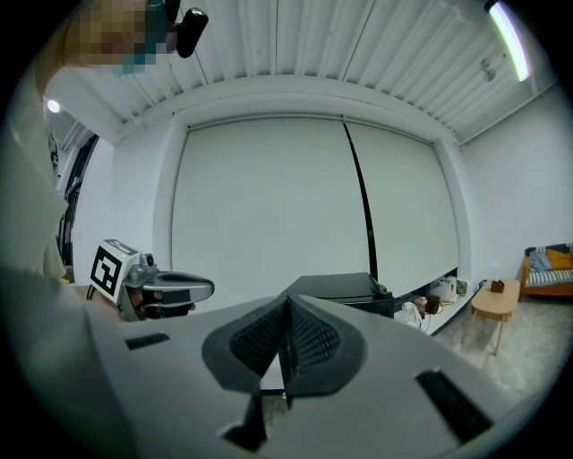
the surface at <277, 264> to the surface at <331, 194> dist - 76 cm.
the surface at <336, 106> to the surface at <302, 145> dist - 65 cm.
the surface at <308, 113> to the surface at <230, 178> dist - 110 cm.
sensor-to-surface at <308, 113> distance - 121 cm.
depth at the surface at <302, 145> - 119 cm.
the surface at <331, 194> depth estimate - 114 cm.
